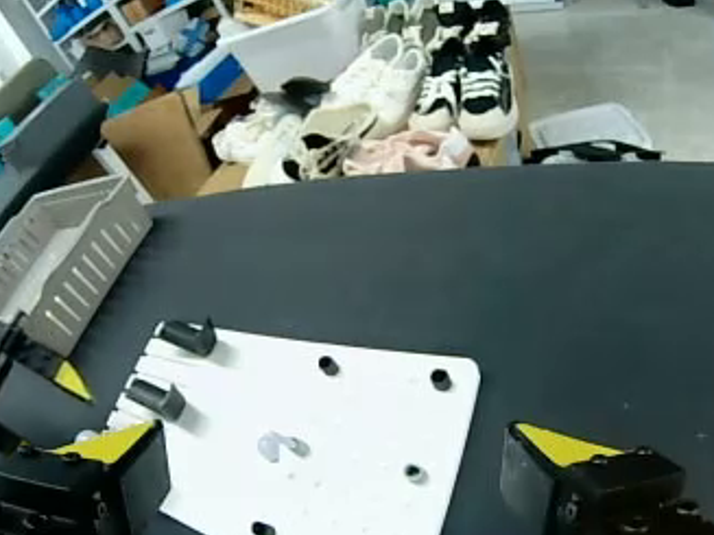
[request] Estimate depth: the point at (x=151, y=151).
[reply] Roughly 159.2 cm.
[request] Is the point at (x=136, y=298) at less than 60 cm from the camera?
[reply] Yes.
[request] Work out which of the point at (x=92, y=503) and the point at (x=512, y=92) is closer to the camera.
[reply] The point at (x=92, y=503).
[request] I need the actual distance from the point at (x=512, y=92) to the point at (x=44, y=53), not the on-screen one.
[reply] Roughly 509.5 cm.
[request] From where this photo was taken, how far away is the point at (x=44, y=53)?
[reply] Roughly 375.1 cm.
[request] Please tell me the depth of the point at (x=381, y=470) as seen from the camera.
[reply] Roughly 25.4 cm.
